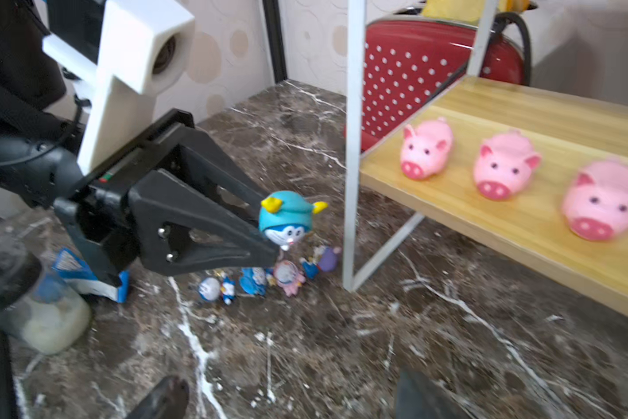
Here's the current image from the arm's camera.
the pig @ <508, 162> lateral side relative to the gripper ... Right
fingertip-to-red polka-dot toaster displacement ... 149 mm right, 98 mm up, 353 mm forward
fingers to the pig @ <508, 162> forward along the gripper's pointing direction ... 113 mm
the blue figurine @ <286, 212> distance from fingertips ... 74 mm
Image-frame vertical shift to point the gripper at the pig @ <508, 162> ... Up
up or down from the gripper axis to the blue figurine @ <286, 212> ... Up
